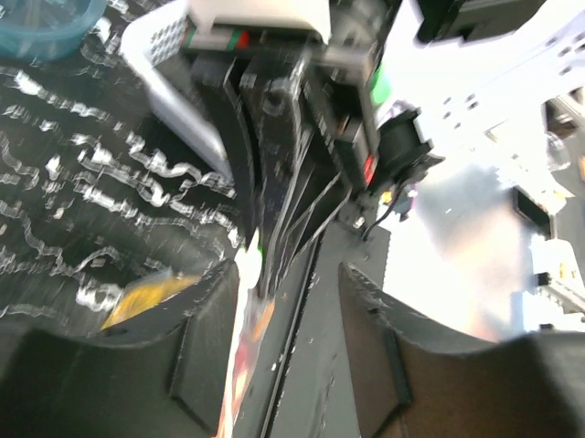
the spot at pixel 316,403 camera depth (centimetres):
43.1
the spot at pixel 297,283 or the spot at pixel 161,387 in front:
spot at pixel 161,387
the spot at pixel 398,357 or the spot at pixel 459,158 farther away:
spot at pixel 459,158
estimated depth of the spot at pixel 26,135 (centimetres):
37.7
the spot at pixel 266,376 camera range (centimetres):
41.9
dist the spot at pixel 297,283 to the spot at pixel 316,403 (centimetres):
14.9
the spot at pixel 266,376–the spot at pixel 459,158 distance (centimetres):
60.1
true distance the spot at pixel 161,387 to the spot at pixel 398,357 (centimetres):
4.3
